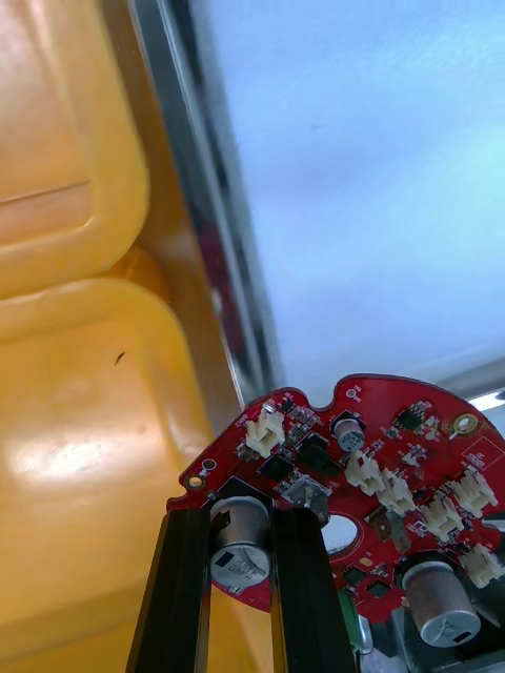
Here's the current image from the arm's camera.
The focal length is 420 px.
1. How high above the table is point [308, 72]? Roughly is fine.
about 0 mm
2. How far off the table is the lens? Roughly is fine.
about 186 mm
